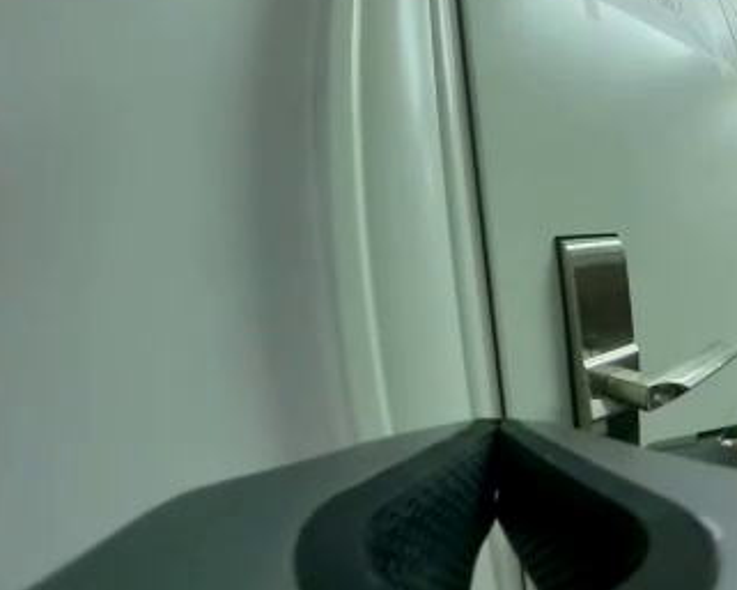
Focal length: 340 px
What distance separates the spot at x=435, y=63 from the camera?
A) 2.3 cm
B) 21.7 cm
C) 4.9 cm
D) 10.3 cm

B)

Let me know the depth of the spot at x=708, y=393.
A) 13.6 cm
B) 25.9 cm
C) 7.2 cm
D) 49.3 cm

B)

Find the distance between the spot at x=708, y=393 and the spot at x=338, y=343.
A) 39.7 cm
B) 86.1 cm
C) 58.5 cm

A)

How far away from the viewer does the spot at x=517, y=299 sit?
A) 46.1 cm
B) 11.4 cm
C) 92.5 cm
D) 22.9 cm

D)

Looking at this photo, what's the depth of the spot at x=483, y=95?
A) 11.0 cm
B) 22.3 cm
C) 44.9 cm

B)

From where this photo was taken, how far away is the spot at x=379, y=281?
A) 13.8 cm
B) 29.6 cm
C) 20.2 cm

C)

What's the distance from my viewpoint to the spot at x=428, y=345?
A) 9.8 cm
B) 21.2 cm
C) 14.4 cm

B)

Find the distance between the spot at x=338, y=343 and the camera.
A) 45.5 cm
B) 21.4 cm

B)

